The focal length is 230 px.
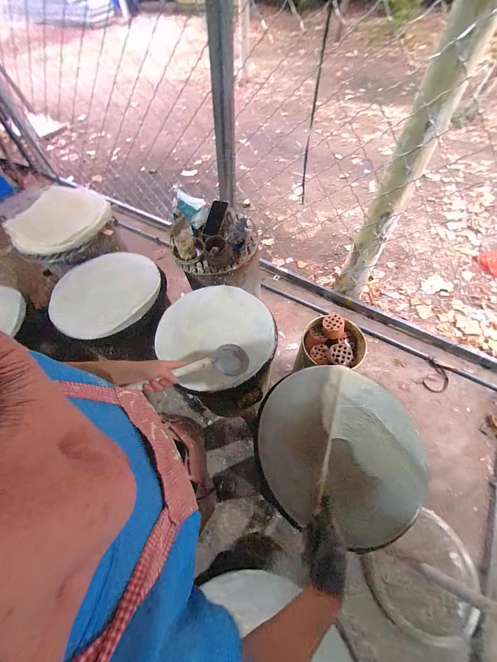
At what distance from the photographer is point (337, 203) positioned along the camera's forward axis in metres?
2.399

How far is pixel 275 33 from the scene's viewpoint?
43.97 inches

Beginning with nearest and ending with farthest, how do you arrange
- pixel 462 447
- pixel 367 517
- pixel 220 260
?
pixel 367 517 → pixel 220 260 → pixel 462 447

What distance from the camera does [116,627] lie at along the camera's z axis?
0.524 ft

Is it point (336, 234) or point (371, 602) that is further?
point (336, 234)

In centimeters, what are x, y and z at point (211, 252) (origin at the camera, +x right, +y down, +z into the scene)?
(-13.0, -27.6, 82.9)

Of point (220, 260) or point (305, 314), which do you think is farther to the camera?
point (305, 314)

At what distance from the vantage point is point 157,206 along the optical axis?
7.823 feet

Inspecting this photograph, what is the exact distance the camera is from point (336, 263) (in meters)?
1.999

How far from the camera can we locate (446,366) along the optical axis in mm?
1456

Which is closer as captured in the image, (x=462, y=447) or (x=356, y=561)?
(x=356, y=561)

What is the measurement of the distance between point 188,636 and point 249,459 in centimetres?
105.2

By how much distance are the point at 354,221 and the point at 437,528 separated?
90.15 inches

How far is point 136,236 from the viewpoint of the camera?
7.341ft

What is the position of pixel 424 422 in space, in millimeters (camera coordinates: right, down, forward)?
(988, 513, 1321)

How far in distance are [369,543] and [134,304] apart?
892 mm

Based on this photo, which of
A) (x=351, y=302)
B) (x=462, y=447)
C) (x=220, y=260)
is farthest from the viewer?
(x=351, y=302)

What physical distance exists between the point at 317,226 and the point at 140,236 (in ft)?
5.501

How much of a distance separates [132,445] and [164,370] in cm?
25.3

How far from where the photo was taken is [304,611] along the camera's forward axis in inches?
14.31

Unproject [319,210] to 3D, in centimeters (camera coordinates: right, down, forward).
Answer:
(71.2, -119.9, 234.2)

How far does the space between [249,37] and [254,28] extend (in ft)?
0.131

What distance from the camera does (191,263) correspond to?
939 millimetres
